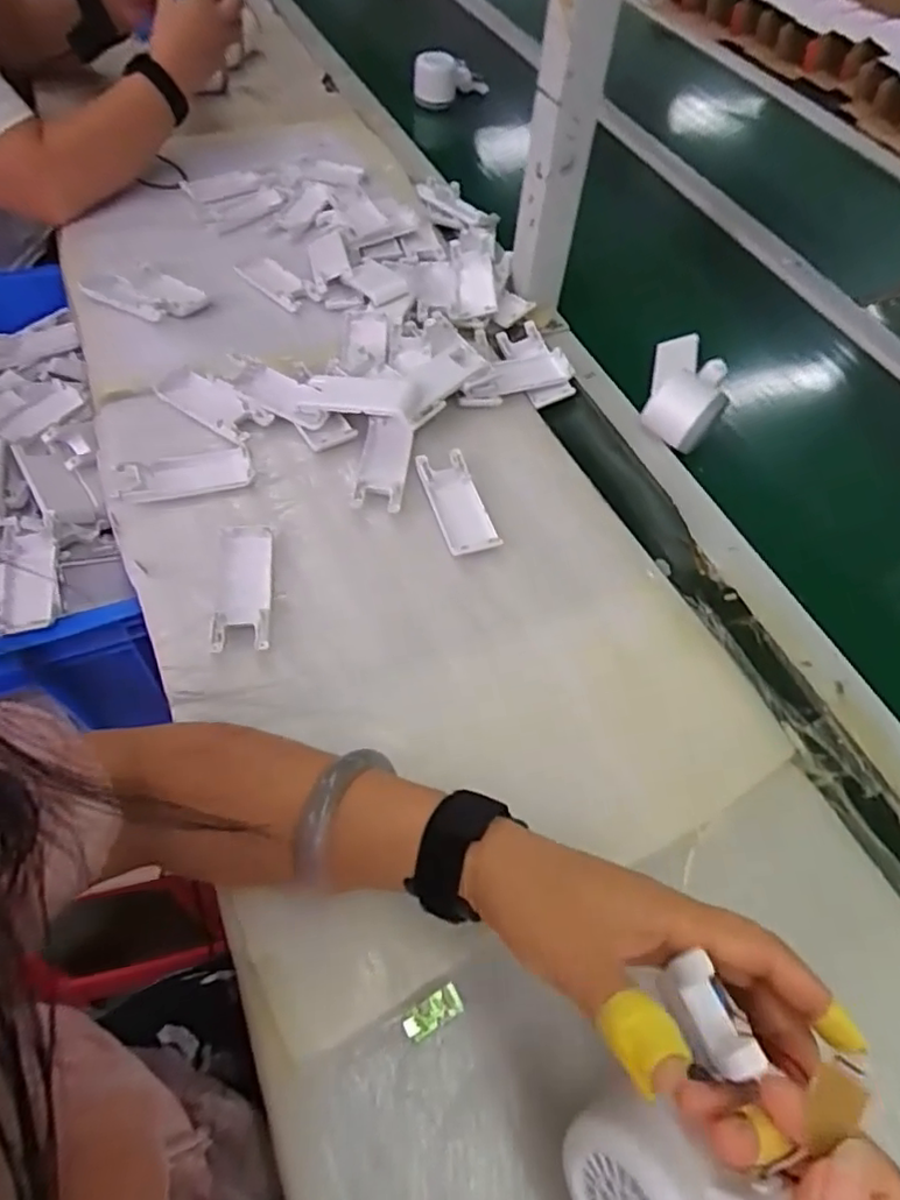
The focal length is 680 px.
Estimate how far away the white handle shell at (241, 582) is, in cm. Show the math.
Endpoints: (230, 527), (221, 651)
Real span ≈ 8.7 cm
Span in the image = √((230 − 221)² + (651 − 527)²) = 124 px
Depth = focal length × real span / span in the image = 680 × 8.7 / 124 = 47.7 cm
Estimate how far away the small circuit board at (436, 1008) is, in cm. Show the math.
Endpoints: (403, 1032), (459, 994)
Real span ≈ 3.5 cm
Span in the image = √((459 − 403)² + (1032 − 994)²) = 68 px
Depth = focal length × real span / span in the image = 680 × 3.5 / 68 = 35.0 cm
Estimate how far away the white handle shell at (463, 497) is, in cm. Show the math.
Endpoints: (424, 455), (467, 555)
Real span ≈ 8.7 cm
Span in the image = √((467 − 424)² + (555 − 455)²) = 109 px
Depth = focal length × real span / span in the image = 680 × 8.7 / 109 = 54.3 cm
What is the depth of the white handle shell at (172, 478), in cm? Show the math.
Endpoints: (109, 488), (252, 466)
Real span ≈ 11.3 cm
Span in the image = √((252 − 109)² + (488 − 466)²) = 145 px
Depth = focal length × real span / span in the image = 680 × 11.3 / 145 = 53.0 cm
